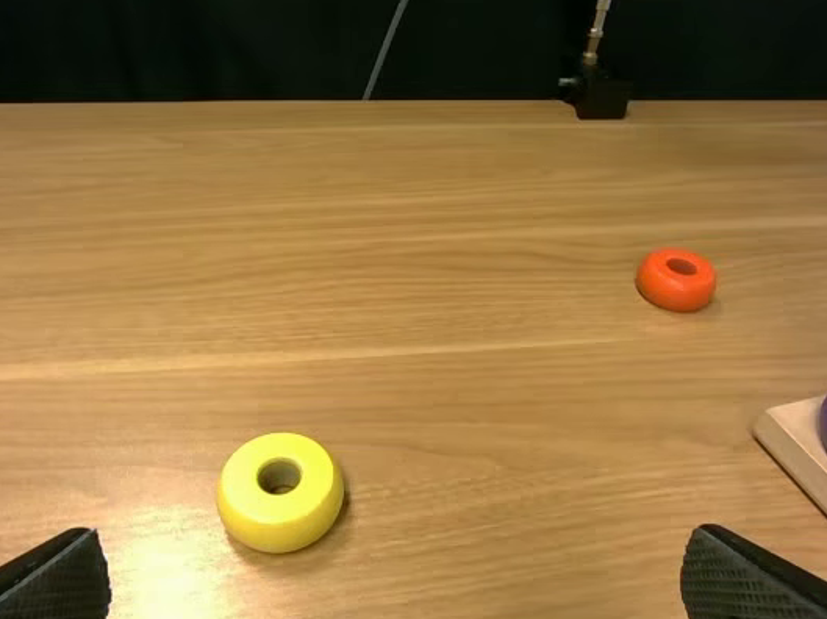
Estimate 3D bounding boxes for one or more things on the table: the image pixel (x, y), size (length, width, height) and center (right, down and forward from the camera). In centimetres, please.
- yellow ring: [279, 493]; [4.4, 4.4, 2.1]; [-5.1, 7.3, 22.8] cm

